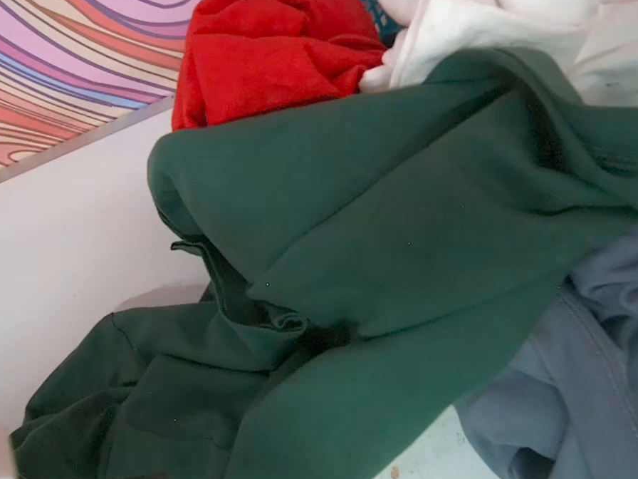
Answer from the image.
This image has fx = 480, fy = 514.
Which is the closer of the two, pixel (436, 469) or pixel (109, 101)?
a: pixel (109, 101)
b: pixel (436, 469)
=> b: pixel (436, 469)
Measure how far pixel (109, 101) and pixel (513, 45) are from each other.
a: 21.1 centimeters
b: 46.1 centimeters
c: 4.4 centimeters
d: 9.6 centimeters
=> b: 46.1 centimeters
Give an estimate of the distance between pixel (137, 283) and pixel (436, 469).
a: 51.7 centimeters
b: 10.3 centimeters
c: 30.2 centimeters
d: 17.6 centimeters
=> c: 30.2 centimeters
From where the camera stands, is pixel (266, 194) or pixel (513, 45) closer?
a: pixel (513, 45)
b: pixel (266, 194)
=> a: pixel (513, 45)
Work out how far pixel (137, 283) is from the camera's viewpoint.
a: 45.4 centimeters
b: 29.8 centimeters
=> a: 45.4 centimeters
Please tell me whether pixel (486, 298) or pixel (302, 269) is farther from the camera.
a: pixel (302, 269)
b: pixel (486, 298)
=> a: pixel (302, 269)
